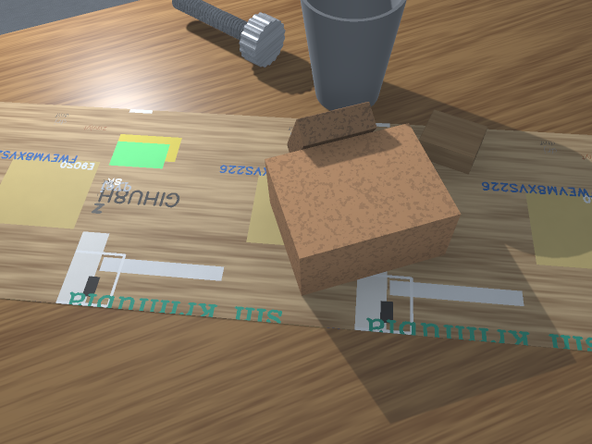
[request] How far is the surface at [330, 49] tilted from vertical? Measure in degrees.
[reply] 7
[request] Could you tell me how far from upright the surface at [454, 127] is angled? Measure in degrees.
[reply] 90
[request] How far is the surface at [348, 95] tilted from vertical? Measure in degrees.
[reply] 7
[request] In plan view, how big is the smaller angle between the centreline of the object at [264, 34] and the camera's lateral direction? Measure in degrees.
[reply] 38
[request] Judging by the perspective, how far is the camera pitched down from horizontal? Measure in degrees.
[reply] 56
